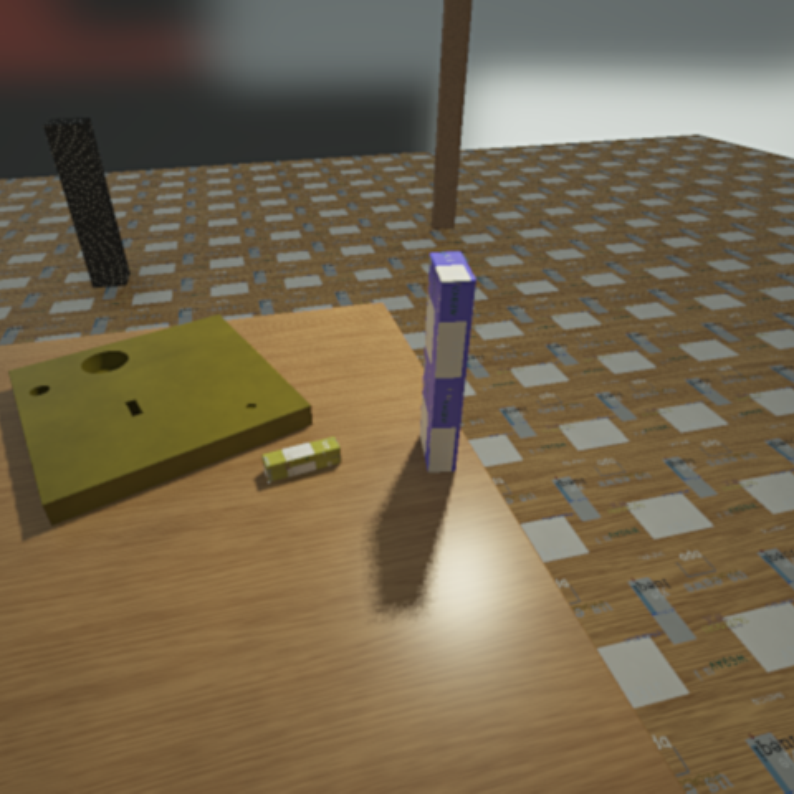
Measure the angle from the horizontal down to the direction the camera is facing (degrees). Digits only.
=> 35
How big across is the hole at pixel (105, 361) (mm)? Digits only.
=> 43
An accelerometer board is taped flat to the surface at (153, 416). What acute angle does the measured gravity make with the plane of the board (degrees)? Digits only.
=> 90
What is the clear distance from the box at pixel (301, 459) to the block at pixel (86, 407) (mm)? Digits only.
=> 30
